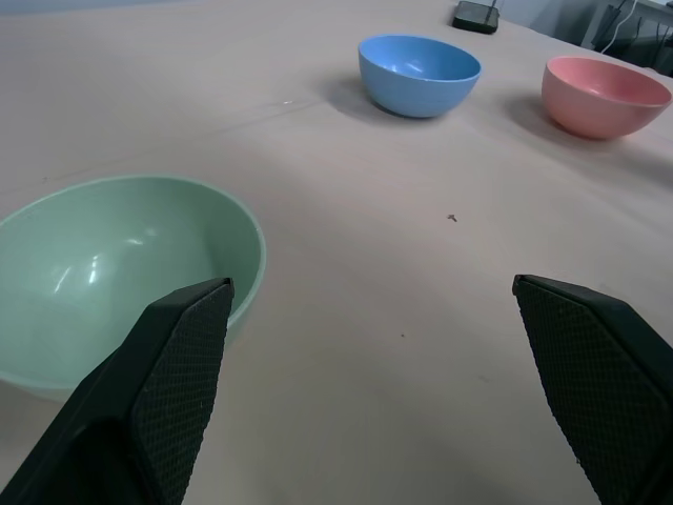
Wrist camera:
pixel (118, 281) or pixel (639, 358) in front: pixel (639, 358)
line length pixel (639, 358) to pixel (591, 381): 1.2 cm
pixel (621, 197) depth estimate: 39.8 cm
